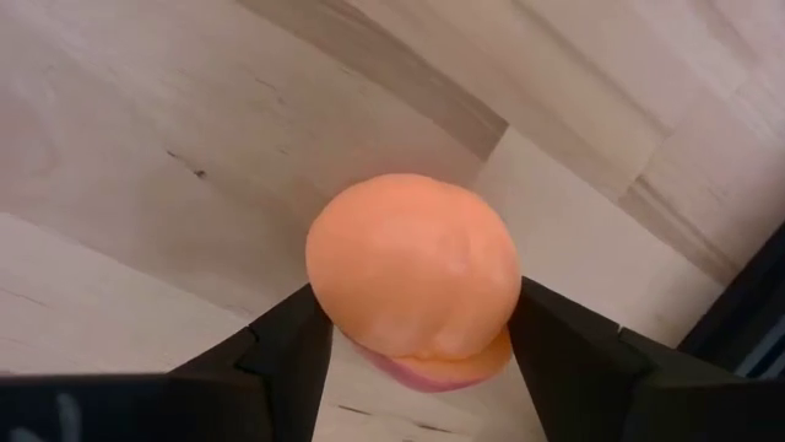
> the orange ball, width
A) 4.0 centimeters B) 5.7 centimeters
B
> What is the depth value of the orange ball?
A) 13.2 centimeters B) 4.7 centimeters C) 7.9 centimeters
C
